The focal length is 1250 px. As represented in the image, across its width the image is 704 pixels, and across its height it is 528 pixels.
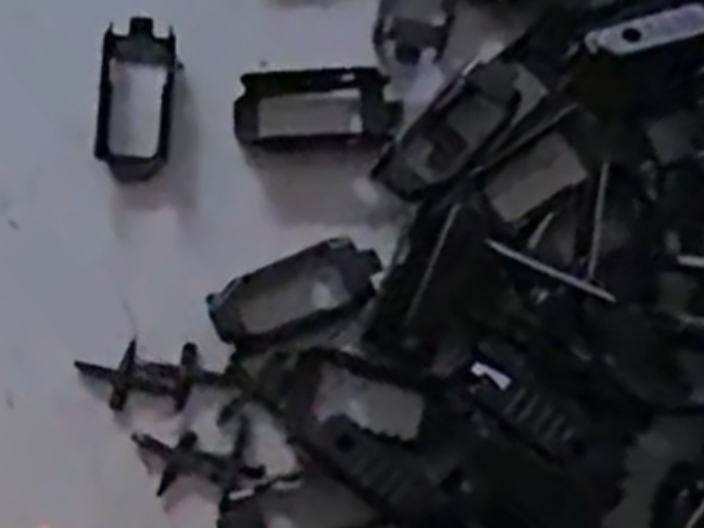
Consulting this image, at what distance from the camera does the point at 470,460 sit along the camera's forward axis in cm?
35.6

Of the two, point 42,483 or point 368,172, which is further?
point 368,172

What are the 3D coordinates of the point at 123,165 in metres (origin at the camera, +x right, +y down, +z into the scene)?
(-0.069, -0.030, 0.374)

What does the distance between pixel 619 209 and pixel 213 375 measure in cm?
12.7

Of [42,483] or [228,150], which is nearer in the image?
[42,483]

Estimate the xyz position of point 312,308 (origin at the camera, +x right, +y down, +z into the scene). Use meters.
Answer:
(-0.012, 0.013, 0.367)

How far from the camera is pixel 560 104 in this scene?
0.389 m

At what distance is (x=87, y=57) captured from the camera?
15.04 inches

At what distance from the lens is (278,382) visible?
36.2 centimetres

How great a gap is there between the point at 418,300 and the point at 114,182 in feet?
0.318

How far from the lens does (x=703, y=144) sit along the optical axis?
0.385m

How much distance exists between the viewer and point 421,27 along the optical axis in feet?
1.293

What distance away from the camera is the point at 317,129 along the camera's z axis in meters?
0.387

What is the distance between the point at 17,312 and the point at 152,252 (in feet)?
0.145

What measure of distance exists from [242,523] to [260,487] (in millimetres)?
13

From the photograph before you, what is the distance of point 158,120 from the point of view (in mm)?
381

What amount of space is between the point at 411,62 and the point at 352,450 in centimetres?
12.1

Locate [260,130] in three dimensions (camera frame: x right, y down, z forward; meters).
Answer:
(-0.028, -0.040, 0.384)

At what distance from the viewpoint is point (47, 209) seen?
369mm

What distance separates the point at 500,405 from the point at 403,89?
10.1 centimetres
